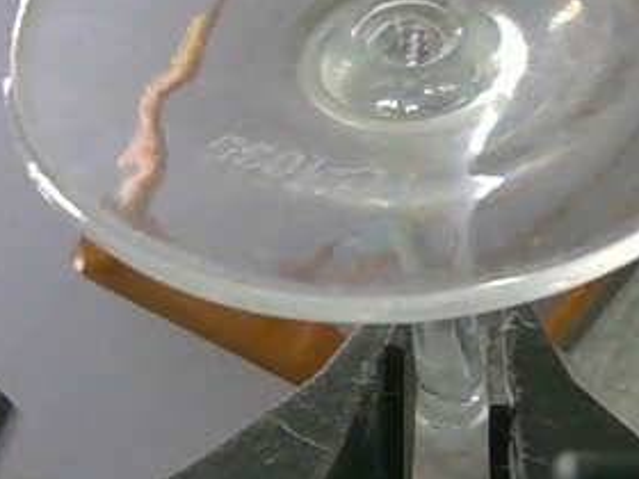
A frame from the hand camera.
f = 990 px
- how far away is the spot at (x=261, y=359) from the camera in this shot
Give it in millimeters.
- 669 mm.
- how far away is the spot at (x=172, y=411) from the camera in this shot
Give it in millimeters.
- 822 mm.
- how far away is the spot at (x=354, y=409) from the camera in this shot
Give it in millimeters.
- 101 mm.
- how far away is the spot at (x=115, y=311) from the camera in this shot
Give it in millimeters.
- 815 mm.
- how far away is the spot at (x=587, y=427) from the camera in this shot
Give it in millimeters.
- 93 mm.
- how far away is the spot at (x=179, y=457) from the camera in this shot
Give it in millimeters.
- 823 mm.
